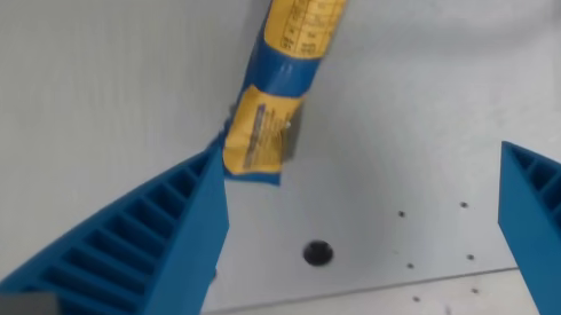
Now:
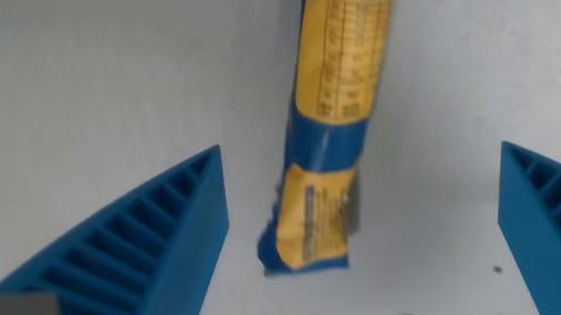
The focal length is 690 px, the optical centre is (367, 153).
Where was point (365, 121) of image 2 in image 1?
[318, 61]
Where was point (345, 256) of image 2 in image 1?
[278, 174]
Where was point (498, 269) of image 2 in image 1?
[402, 214]
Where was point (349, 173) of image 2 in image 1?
[296, 102]
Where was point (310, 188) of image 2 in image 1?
[262, 107]
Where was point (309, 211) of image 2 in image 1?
[257, 126]
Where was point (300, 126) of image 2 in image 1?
[263, 53]
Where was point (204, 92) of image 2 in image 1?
[186, 11]
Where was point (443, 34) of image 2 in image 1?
[394, 6]
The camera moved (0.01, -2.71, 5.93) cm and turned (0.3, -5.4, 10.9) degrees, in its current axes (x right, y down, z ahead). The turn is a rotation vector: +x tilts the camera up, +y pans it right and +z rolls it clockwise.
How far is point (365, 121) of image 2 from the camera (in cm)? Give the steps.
In image 1: (318, 61)
Lens distortion: small
Corrected for the turn = (318, 61) rotated by (-0.3, 5.4, -10.9) degrees = (367, 70)
Shift in y = 70 − 121 = -51 px
Pixels from centre = 70 − 153 = -83 px
Depth = (focal length × move down − pixels from centre × move ahead) ÷ shift = (690 × (-2.71) − (-83) × 5.93) ÷ (-51) = (-1869.9 − (-492.19)) ÷ (-51) = -1377.71 ÷ (-51) = 27.0 cm
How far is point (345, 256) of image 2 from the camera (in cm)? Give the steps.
In image 1: (278, 174)
Lens distortion: small
Corrected for the turn = (278, 174) rotated by (-0.3, 5.4, -10.9) degrees = (349, 188)
Shift in y = 188 − 256 = -68 px
Pixels from centre = 188 − 153 = 35 px
Depth = (focal length × move down − pixels from centre × move ahead) ÷ shift = (690 × (-2.71) − 35 × 5.93) ÷ (-68) = (-1869.9 − 207.55) ÷ (-68) = -2077.45 ÷ (-68) = 30.6 cm
